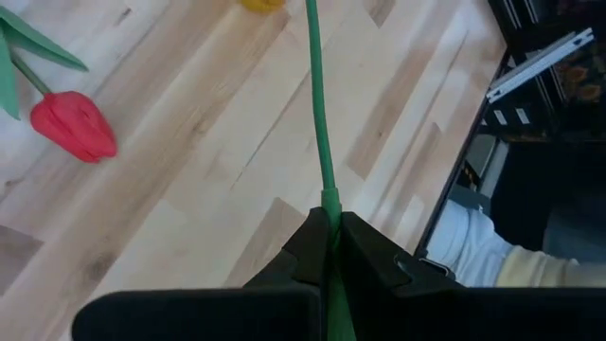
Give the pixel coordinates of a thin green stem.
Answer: x=329, y=193
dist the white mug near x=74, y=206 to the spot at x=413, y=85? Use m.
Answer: White mug not visible.
